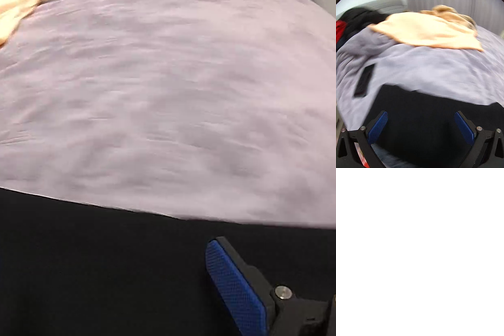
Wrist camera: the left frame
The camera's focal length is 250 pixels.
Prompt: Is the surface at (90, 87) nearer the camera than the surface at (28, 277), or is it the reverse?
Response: Pretty sure it's the surface at (28, 277).

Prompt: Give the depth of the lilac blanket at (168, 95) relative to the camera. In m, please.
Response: Roughly 0.245 metres from the viewpoint.

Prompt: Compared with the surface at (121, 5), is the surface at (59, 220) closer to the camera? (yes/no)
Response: Yes

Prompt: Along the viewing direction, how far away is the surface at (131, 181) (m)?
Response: About 0.184 metres.

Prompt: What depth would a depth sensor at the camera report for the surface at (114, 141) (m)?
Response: About 0.204 metres.

